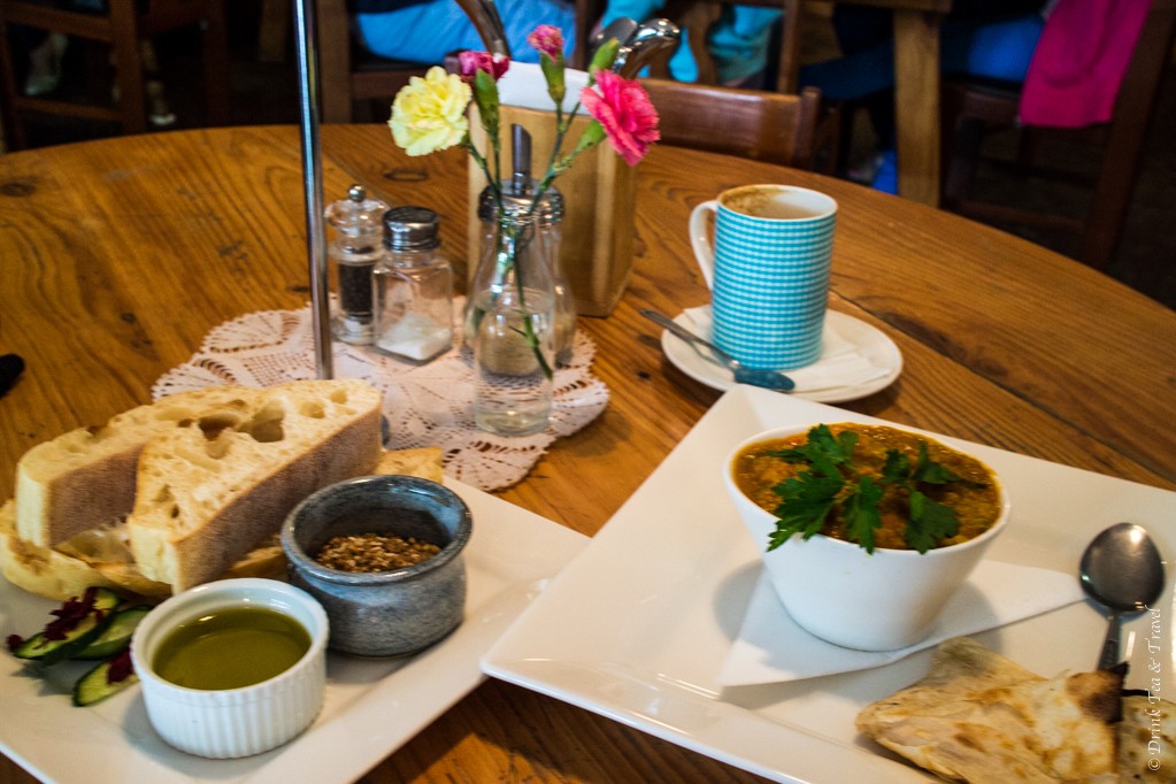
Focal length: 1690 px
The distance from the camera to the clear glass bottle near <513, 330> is 99.8 cm.
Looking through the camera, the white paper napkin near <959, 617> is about 83.2 cm away.
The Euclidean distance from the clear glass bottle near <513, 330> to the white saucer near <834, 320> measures 24.9 cm.
